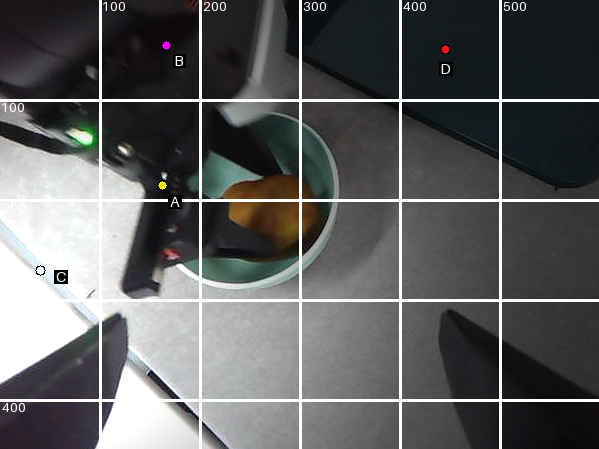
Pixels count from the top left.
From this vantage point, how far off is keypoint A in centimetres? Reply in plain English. Its depth is about 26.2 centimeters.
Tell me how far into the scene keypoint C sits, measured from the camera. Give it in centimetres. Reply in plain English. Approximately 41.2 centimeters.
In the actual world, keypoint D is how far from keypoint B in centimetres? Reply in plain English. It's about 24.8 centimeters.
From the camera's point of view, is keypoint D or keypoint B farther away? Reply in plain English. Keypoint D is the more distant one.
